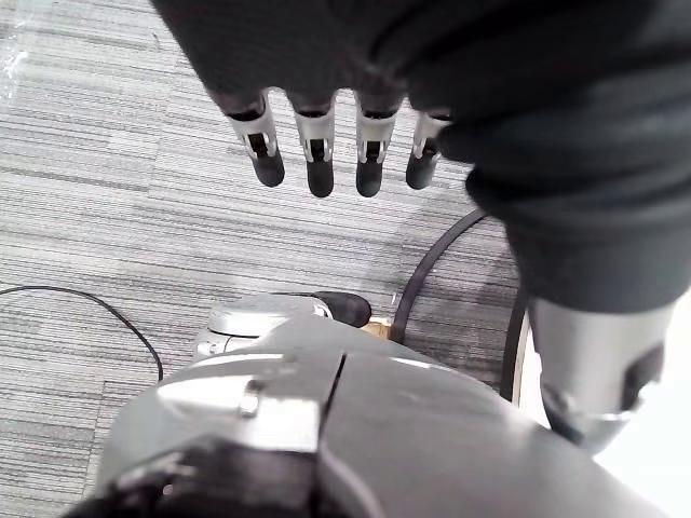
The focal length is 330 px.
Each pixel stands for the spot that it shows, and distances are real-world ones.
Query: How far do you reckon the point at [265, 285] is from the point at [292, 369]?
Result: Roughly 50.5 centimeters.
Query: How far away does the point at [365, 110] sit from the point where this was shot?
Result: Roughly 13.8 centimeters.
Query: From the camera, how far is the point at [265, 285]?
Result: Roughly 59.1 centimeters.
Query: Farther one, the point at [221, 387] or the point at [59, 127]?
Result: The point at [59, 127].
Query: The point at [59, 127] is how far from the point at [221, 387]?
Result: Roughly 75.8 centimeters.
